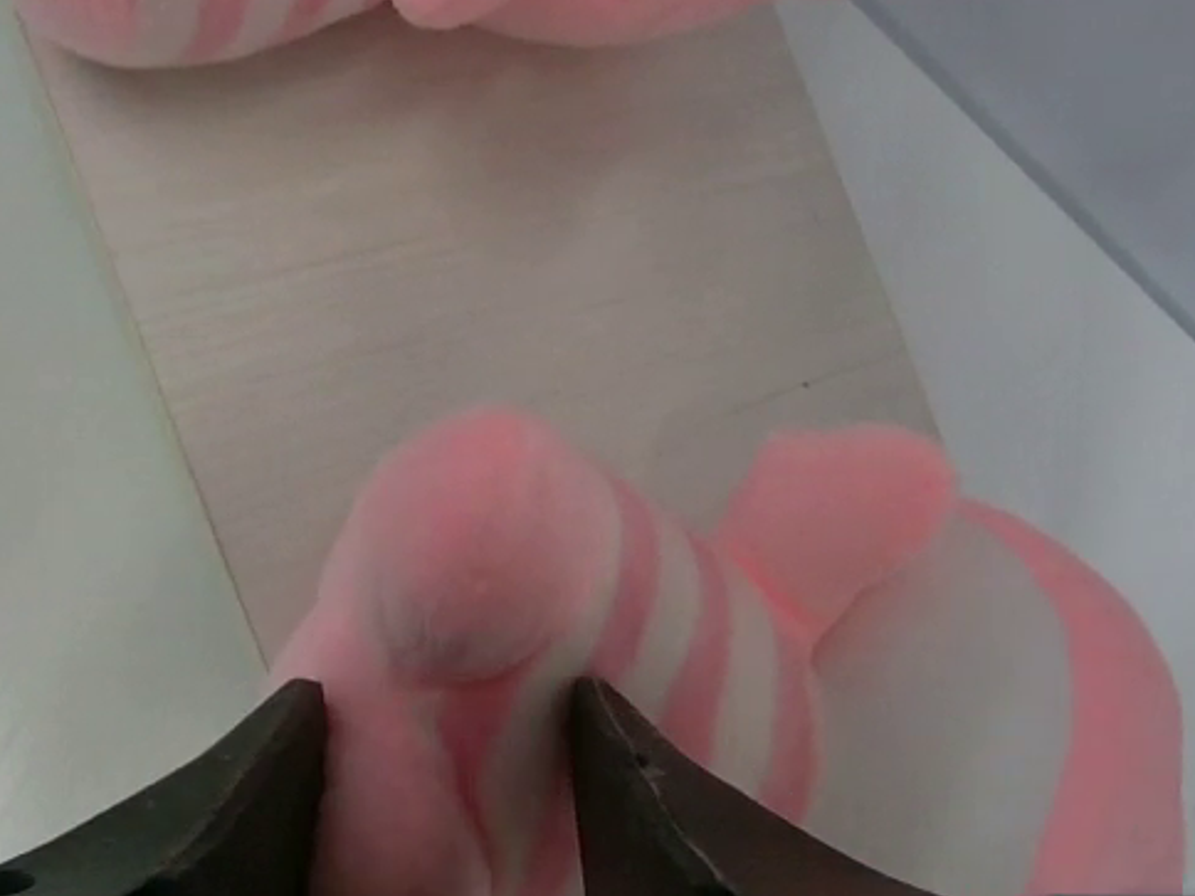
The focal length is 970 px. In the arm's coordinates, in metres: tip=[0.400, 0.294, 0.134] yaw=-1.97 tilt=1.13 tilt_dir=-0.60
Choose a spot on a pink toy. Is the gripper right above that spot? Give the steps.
Pink toy: pixel (134, 16)
Where the gripper would land: (447, 697)
Offset right in the image ≈ -0.054 m
Offset up in the image ≈ 0.112 m
Image right, in the arm's axes = (cos(yaw), sin(yaw)) = (cos(-1.97), sin(-1.97)) = (-0.389, -0.921)
Image up, in the arm's axes = (-sin(yaw), cos(yaw)) = (0.921, -0.389)
Move = offset right * image right + offset up * image up = -0.054 * (-0.389, -0.921) + 0.112 * (0.921, -0.389) = (0.124, 0.006) m
New position = tip + move = (0.400, 0.294) + (0.124, 0.006) = (0.524, 0.300) m
Distance to move = sqrt(0.124^2 + 0.006^2) = 0.124 m
Lined up (within 0.02 m)? 0.124 >= 0.02, so no
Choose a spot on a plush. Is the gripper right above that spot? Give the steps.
Plush: pixel (875, 650)
Where the gripper would land: (447, 697)
Offset right in the image ≈ 0.082 m
Offset up in the image ≈ 0.011 m
Image right, in the arm's axes = (cos(yaw), sin(yaw)) = (cos(-1.97), sin(-1.97)) = (-0.389, -0.921)
Image up, in the arm's axes = (-sin(yaw), cos(yaw)) = (0.921, -0.389)
Move = offset right * image right + offset up * image up = 0.082 * (-0.389, -0.921) + 0.011 * (0.921, -0.389) = (-0.022, -0.080) m
New position = tip + move = (0.400, 0.294) + (-0.022, -0.080) = (0.378, 0.214) m
Distance to move = sqrt((-0.022)^2 + (-0.080)^2) = 0.083 m
Lined up (within 0.02 m)? 0.083 >= 0.02, so no
